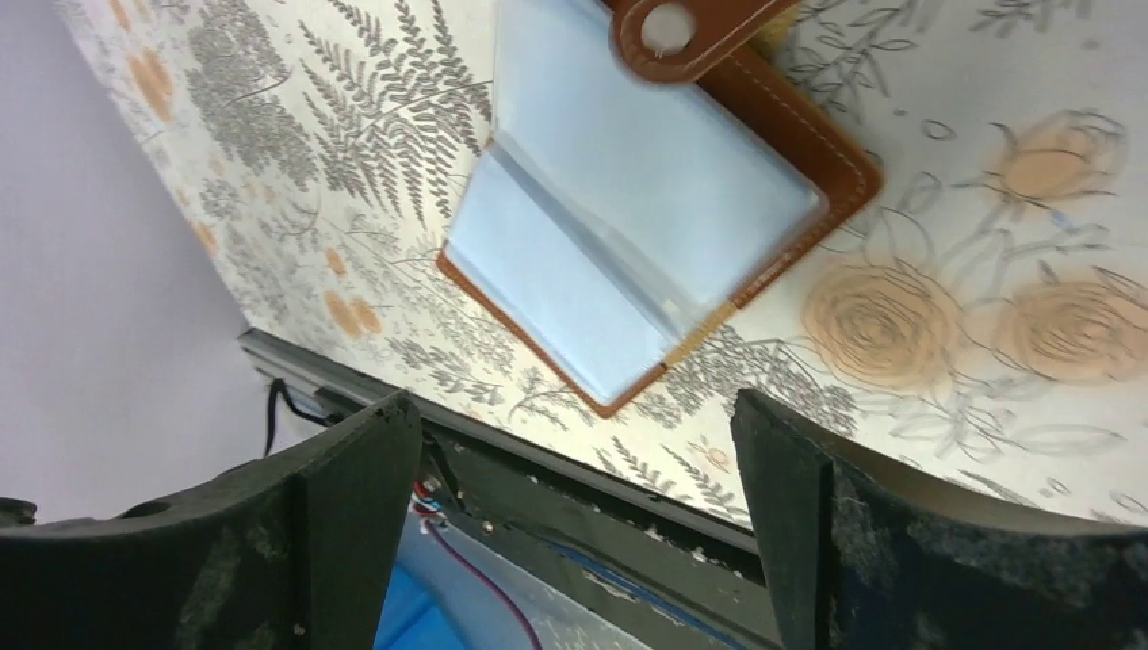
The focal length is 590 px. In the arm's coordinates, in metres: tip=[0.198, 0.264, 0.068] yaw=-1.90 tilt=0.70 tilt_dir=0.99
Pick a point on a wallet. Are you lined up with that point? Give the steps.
Wallet: at (659, 186)
Where the gripper would land if lowered vertically: (698, 293)
Offset right in the picture ≈ -0.016 m
Offset up in the picture ≈ 0.032 m
Picture right, in the arm's axes = (cos(yaw), sin(yaw)) = (cos(-1.90), sin(-1.90)) = (-0.323, -0.946)
Picture up, in the arm's axes = (-sin(yaw), cos(yaw)) = (0.946, -0.323)
Move = offset right × picture right + offset up × picture up = -0.016 × (-0.323, -0.946) + 0.032 × (0.946, -0.323) = (0.035, 0.005) m
Target = tip + move = (0.198, 0.264) + (0.035, 0.005) = (0.233, 0.269) m
Length of the move = √(0.035² + 0.005²) = 0.035 m
Lined up (within 0.02 m)? 0.035 ≥ 0.02, so no
